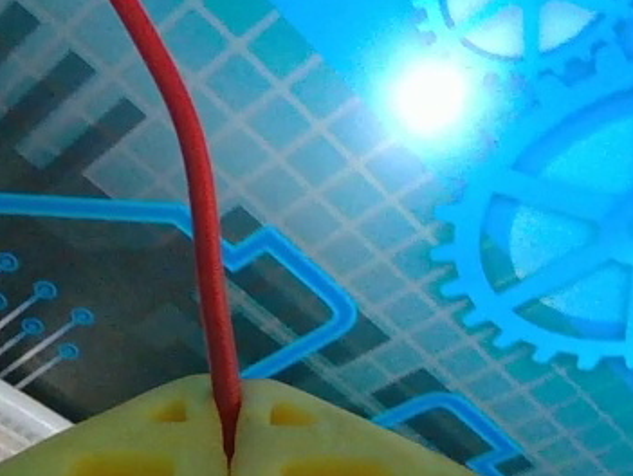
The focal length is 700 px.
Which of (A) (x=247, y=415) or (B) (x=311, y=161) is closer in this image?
(A) (x=247, y=415)

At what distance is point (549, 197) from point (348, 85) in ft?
0.52

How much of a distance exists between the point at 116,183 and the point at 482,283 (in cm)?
27.1

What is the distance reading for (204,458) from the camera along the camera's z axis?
0.233 ft

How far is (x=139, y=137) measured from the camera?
434 mm

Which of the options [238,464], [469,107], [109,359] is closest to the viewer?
[238,464]

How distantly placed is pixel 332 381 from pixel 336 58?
289 mm

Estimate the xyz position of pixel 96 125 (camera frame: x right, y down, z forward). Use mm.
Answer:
(-139, -71, 427)

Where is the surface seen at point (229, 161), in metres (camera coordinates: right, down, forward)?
(-0.056, -0.050, 0.451)

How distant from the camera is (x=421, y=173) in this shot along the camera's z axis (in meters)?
0.47

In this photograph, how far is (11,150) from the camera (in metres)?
0.43

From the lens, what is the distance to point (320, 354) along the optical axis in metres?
0.57

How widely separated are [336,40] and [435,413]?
0.35 meters

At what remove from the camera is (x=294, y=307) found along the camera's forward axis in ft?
1.77

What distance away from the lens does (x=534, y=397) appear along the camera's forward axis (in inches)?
24.24

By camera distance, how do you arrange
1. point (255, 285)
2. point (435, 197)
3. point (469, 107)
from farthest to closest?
point (255, 285), point (435, 197), point (469, 107)

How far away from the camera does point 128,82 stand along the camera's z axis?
40.9 cm

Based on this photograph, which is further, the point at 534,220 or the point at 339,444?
the point at 534,220

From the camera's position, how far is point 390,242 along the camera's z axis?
50.2 cm

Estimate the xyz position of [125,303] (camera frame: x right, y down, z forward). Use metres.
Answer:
(-0.145, 0.050, 0.529)

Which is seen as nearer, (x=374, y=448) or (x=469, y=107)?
(x=374, y=448)

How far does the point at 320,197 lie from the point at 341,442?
0.40 m

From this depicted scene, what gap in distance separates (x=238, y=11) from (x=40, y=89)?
13.3 cm
